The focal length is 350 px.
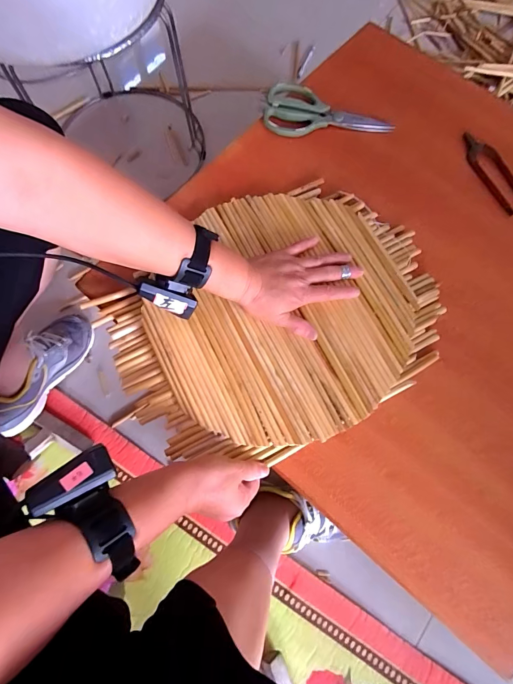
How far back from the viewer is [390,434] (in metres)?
0.442

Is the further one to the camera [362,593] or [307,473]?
[362,593]

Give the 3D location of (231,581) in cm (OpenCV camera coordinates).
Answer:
(-2.7, 25.7, 37.4)

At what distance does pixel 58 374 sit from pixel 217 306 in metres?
0.397

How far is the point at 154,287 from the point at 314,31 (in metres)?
1.559

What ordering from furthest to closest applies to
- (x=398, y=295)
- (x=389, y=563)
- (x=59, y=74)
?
(x=59, y=74), (x=398, y=295), (x=389, y=563)

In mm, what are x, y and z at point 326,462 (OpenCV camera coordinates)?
(87, 149, 432)

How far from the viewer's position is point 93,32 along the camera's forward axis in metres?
0.479

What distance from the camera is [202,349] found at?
43.7 cm

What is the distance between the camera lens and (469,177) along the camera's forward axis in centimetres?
55.5

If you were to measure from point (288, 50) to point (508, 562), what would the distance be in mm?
1276

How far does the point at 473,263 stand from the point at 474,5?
1.076 meters

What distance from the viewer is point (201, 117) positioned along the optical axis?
0.950 meters

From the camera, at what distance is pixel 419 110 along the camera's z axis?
0.580 metres

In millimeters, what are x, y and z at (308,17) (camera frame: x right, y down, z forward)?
(197, -1233, 1325)

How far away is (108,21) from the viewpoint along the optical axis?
1.522 feet

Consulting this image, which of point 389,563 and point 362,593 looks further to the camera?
point 362,593

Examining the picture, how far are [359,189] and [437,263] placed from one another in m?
0.164

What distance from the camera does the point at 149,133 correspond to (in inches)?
35.67

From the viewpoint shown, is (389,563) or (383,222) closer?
(389,563)

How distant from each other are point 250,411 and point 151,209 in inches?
9.85

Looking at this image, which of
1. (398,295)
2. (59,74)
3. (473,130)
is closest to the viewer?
(398,295)

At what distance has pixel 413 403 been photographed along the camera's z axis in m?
0.453
